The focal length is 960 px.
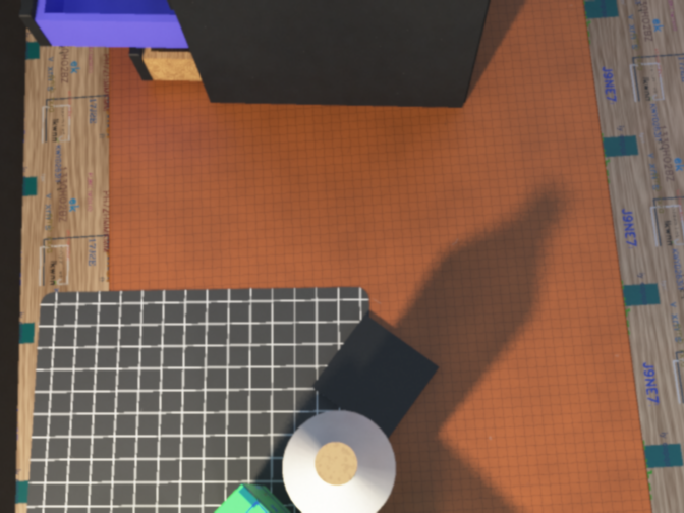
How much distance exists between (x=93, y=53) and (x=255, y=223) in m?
0.868

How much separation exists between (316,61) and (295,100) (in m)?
0.102

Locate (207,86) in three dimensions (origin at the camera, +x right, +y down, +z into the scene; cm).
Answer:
(-14.5, -18.4, 103.6)

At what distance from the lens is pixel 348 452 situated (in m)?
0.676

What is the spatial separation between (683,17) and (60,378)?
4.244ft

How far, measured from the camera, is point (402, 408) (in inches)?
38.72

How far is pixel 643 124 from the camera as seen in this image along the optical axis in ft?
5.563

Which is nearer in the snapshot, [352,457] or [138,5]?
[352,457]

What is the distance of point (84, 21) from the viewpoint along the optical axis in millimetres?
947

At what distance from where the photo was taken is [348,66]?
3.210 feet

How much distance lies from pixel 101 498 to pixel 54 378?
0.443 feet

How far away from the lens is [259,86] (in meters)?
1.032

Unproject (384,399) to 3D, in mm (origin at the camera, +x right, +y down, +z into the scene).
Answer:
(43, 146, 986)

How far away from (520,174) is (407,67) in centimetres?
17.9

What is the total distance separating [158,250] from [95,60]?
836 mm

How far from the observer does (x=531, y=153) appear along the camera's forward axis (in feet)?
3.465

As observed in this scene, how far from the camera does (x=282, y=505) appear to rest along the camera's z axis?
0.956 metres

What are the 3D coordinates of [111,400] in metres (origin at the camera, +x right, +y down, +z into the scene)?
(-0.241, 0.150, 1.001)

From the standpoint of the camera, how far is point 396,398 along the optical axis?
0.986 metres

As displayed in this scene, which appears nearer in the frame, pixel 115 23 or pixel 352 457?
pixel 352 457
